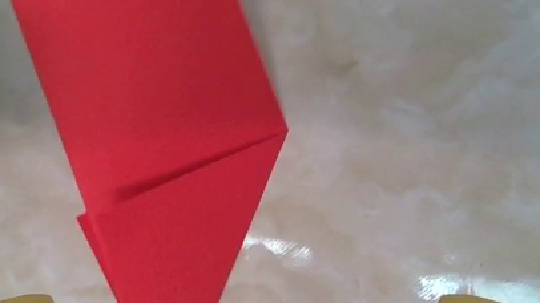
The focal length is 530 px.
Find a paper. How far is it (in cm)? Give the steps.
Location: (165, 106)
Opposite edges: (85, 204), (287, 127)
Apparent span = √((287 - 85)² + (204 - 127)²) = 216 px
True span ≈ 9.4 cm
Distance = focal length × true span / apparent span = 530 × 9.4 / 216 = 23.1 cm
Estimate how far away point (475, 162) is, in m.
0.222
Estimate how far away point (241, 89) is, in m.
0.238
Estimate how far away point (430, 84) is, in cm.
23.1
